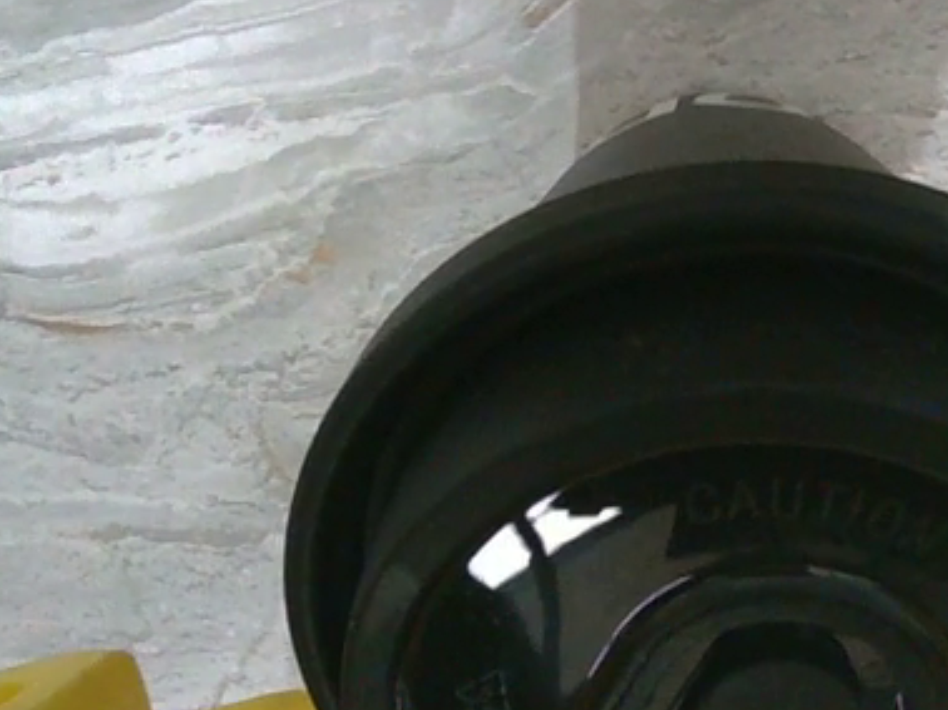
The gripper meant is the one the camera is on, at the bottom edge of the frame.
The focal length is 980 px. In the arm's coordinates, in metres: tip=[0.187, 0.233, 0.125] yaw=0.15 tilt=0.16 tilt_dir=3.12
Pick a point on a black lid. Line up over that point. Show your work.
Black lid: pixel (746, 475)
Where the gripper would land: (634, 693)
Gap right in the picture ≈ 0.010 m
Gap up in the picture ≈ 0.027 m
Picture right, in the arm's axes = (cos(yaw), sin(yaw)) = (cos(0.15), sin(0.15)) = (0.989, 0.149)
Picture up, in the arm's axes = (-sin(yaw), cos(yaw)) = (-0.149, 0.989)
Move = gap right × picture right + gap up × picture up = 0.010 × (0.989, 0.149) + 0.027 × (-0.149, 0.989) = (0.006, 0.028) m
New position = tip + move = (0.187, 0.233) + (0.006, 0.028) = (0.193, 0.261) m
Length of the move = √(0.006² + 0.028²) = 0.029 m
Lined up before the move (within 0.02 m)? 0.029 ≥ 0.02, so no
